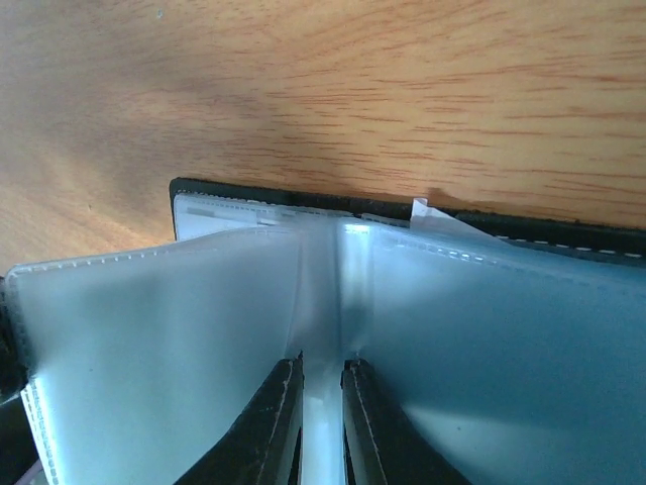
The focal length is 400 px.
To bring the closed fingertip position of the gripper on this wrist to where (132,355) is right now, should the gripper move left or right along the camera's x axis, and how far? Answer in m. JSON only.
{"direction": "left", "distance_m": 0.036}

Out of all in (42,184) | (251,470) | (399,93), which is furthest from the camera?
(42,184)

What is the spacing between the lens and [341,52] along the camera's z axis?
0.273 ft

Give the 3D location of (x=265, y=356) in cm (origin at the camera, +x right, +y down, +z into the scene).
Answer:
(-1.2, 2.7, 9.1)

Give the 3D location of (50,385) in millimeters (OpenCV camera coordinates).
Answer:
(-47, 26, 69)

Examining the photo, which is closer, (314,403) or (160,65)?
(314,403)

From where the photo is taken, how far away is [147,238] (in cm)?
16.3

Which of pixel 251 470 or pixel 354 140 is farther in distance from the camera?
pixel 354 140

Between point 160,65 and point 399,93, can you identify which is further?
point 160,65

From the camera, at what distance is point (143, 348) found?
76 mm

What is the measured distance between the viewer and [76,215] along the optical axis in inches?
8.41

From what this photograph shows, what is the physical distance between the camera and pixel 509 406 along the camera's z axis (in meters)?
0.068

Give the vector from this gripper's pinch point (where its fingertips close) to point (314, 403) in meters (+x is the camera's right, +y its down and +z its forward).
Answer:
(-0.002, 0.007, 0.003)

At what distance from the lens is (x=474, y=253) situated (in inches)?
2.65

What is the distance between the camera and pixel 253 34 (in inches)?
3.86

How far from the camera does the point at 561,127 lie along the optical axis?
61 mm

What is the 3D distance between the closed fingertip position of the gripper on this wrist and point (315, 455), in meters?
0.022

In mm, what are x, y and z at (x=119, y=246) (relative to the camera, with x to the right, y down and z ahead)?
(-94, 3, 185)

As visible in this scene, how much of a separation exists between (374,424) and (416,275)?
2.8 cm

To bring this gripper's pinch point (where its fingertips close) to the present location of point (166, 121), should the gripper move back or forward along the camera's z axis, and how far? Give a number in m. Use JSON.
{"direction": "forward", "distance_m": 0.038}

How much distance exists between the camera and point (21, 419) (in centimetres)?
30.1

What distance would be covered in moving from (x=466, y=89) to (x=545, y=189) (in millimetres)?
22

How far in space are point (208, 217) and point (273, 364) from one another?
0.164 feet

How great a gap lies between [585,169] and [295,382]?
2.58 inches

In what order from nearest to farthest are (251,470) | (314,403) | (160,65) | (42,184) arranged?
(251,470), (314,403), (160,65), (42,184)
